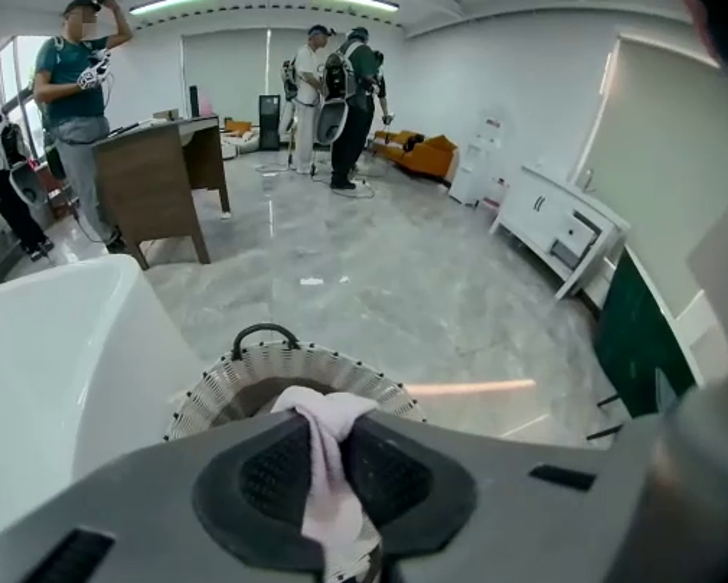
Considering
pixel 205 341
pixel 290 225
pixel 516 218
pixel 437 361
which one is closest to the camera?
pixel 205 341

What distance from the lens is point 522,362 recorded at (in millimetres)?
1053

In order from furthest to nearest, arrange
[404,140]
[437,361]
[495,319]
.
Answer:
[404,140]
[495,319]
[437,361]

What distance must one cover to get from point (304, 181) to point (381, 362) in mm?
2399

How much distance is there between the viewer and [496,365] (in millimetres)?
1007

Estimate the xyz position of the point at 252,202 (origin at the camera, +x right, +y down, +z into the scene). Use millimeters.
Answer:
(-1025, -858, 1812)

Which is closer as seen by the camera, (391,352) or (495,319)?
(391,352)

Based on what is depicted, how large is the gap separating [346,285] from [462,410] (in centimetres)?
83.1

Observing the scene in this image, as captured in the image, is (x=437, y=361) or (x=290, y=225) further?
(x=290, y=225)

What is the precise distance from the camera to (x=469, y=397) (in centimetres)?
85.9

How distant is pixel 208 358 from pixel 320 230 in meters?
1.20

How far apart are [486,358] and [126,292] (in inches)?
51.99

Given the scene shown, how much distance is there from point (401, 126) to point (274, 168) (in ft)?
10.40

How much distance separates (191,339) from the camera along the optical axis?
75.0cm

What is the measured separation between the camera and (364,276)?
51.12 inches

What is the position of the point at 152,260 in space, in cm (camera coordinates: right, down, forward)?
(-135.9, -22.1, 101.2)

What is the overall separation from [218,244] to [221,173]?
63.8cm

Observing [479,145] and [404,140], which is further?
[404,140]

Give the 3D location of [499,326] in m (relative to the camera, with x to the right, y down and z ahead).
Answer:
(0.814, 0.203, 1.222)

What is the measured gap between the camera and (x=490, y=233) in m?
2.29

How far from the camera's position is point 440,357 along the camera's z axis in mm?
987

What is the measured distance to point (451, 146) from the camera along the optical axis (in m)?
2.98

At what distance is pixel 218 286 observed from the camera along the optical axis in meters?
1.00
